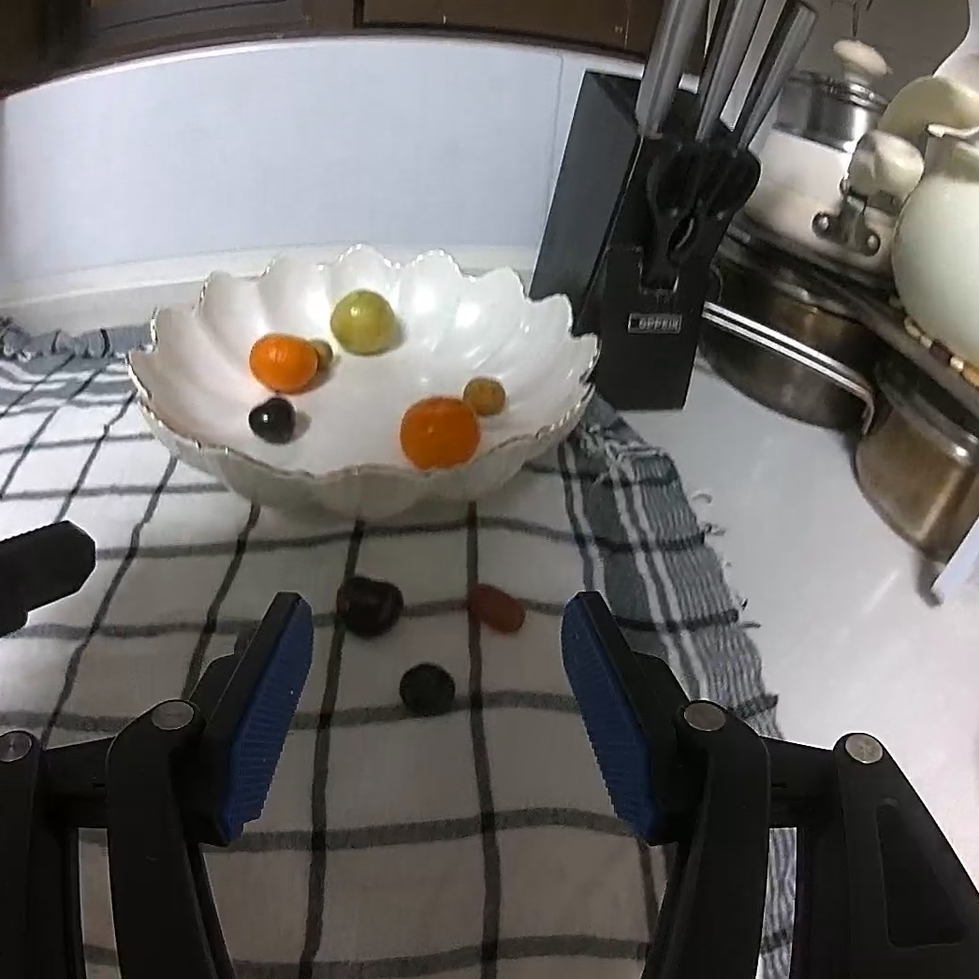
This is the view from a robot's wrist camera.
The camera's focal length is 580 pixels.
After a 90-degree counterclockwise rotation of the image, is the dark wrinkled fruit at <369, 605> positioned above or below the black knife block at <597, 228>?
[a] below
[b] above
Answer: [a]
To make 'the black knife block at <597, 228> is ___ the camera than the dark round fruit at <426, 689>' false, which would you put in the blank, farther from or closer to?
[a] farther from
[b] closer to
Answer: [b]
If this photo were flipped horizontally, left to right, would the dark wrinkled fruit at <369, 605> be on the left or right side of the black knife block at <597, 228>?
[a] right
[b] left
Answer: [a]
